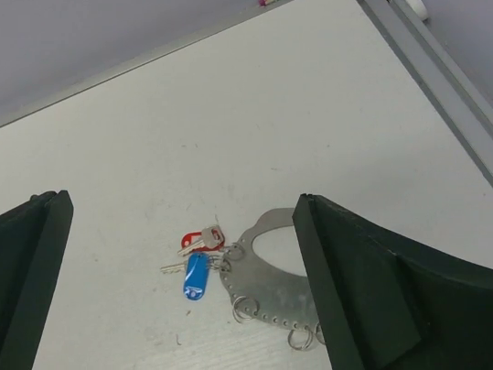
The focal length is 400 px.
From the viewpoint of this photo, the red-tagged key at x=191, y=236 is 44.2 cm away.
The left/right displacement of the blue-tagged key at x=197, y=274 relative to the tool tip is 1.1 cm to the right.
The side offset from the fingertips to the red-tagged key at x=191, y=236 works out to 0.5 cm to the right.
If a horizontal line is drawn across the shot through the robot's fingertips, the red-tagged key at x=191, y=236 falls below it.
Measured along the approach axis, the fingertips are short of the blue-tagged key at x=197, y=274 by 8.5 cm.
